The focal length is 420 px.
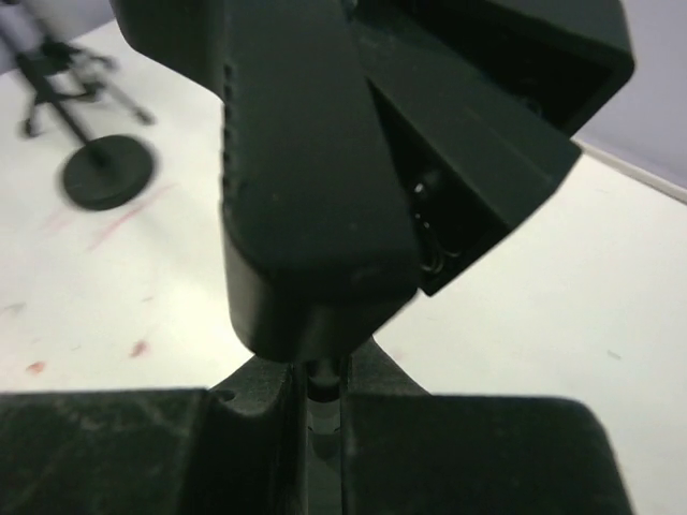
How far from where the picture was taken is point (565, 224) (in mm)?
418

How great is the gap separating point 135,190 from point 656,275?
53.6 centimetres

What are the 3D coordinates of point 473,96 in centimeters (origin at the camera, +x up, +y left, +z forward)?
(2.6, -2.1, 6.8)

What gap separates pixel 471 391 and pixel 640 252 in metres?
0.219

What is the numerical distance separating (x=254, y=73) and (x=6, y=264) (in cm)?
50.9

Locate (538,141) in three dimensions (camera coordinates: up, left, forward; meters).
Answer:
(0.019, -0.030, 0.065)

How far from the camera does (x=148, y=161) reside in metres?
0.487

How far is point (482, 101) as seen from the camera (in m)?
0.067

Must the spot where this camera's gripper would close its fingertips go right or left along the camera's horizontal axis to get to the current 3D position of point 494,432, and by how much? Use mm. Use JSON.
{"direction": "right", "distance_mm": 17}

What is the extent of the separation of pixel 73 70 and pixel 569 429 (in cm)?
64.2

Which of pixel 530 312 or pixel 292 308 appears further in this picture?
pixel 530 312

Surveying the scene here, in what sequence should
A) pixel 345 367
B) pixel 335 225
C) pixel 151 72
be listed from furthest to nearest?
1. pixel 151 72
2. pixel 345 367
3. pixel 335 225

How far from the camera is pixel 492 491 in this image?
0.096ft

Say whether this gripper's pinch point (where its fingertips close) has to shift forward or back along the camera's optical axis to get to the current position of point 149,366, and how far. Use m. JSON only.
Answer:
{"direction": "forward", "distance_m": 0.215}

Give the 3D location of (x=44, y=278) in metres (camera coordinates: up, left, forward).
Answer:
(-0.019, 0.304, 0.419)

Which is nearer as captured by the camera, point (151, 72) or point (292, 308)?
point (292, 308)

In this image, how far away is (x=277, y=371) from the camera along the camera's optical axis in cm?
8.8

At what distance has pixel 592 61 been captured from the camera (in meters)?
0.076

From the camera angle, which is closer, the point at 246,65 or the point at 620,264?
the point at 246,65

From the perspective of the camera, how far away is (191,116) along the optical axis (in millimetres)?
540

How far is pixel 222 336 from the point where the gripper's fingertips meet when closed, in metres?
0.253

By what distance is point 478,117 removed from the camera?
0.066 metres

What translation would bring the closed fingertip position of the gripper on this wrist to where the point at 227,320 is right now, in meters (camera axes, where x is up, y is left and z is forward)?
(-0.035, 0.102, 0.234)

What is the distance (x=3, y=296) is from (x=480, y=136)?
501 millimetres

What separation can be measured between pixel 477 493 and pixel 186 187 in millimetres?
494

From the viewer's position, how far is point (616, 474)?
0.100 feet

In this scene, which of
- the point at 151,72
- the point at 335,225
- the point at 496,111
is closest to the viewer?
the point at 335,225
